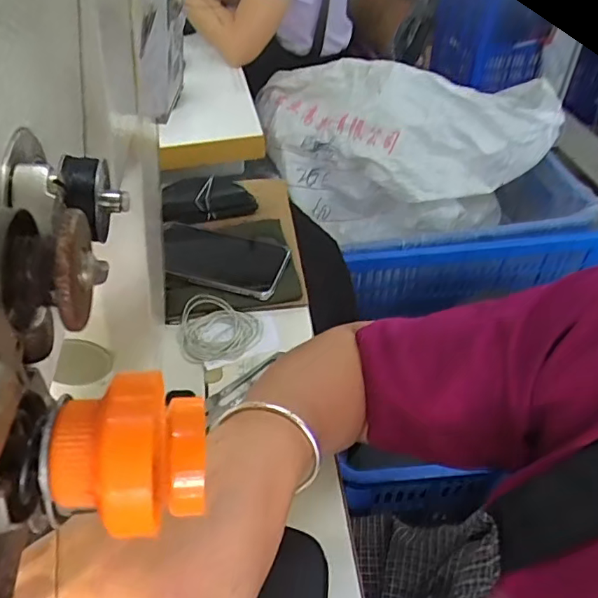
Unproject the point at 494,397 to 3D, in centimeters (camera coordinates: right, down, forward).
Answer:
(11.5, 5.8, 31.1)

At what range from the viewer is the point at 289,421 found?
29.5 cm

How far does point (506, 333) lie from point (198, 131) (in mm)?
760

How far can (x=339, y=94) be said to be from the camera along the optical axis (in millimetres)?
1111

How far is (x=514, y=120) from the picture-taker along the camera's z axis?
886 millimetres

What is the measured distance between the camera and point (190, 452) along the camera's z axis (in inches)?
4.04

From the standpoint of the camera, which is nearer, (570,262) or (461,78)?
(570,262)

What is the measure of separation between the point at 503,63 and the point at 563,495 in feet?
7.409

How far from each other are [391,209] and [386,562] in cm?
74.6

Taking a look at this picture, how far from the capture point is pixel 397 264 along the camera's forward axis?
936 millimetres

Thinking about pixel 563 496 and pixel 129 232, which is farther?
pixel 129 232

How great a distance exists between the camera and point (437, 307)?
102.8cm

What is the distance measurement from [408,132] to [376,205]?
7.53 inches

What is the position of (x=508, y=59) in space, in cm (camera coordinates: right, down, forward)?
(83.5, -95.8, 211.1)

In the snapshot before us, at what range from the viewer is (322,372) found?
1.237 ft

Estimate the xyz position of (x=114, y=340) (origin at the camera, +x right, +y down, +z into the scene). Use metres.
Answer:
(-0.122, 0.028, 0.351)

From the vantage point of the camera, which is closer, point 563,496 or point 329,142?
point 563,496

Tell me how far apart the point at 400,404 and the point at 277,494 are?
134 mm

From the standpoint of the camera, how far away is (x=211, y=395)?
1.647 ft

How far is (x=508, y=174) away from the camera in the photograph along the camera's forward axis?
992mm

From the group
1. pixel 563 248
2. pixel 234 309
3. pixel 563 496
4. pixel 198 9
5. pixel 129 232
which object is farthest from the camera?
pixel 198 9

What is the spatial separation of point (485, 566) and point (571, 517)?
0.196 ft

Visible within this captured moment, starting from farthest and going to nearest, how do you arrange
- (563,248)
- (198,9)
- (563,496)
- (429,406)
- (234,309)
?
1. (198,9)
2. (563,248)
3. (234,309)
4. (429,406)
5. (563,496)
